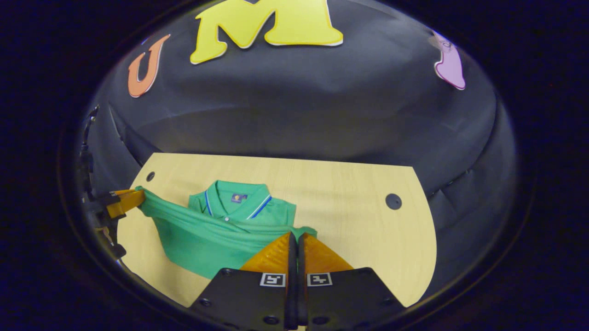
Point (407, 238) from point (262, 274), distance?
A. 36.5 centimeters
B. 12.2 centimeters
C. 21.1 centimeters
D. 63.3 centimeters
A
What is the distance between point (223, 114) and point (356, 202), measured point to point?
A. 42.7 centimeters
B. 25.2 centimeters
A
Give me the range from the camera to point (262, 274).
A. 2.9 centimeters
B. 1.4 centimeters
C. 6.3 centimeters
C
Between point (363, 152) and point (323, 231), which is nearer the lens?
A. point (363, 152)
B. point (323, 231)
B
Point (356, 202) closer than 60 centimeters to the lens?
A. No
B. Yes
B
